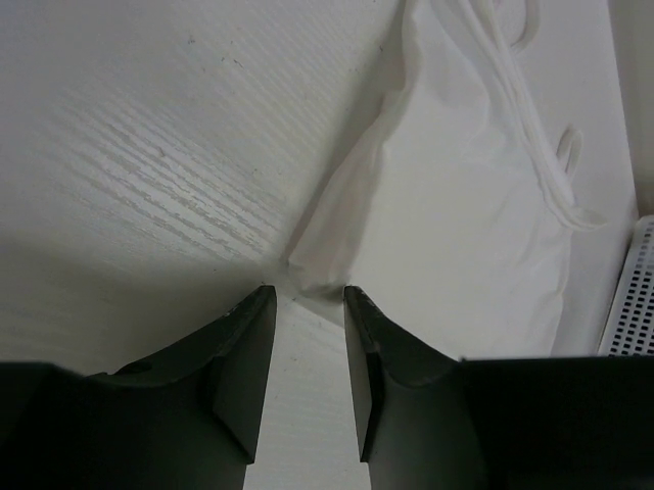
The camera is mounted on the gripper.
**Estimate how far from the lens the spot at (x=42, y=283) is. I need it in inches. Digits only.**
4.1

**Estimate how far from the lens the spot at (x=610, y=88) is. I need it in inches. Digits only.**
16.4

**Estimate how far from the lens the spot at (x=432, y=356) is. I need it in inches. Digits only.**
3.2

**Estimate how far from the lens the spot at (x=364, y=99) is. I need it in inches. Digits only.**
6.8

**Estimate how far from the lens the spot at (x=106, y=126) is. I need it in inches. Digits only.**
4.2

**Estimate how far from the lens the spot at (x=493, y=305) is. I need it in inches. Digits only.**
11.9

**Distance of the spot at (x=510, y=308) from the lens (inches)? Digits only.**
13.0

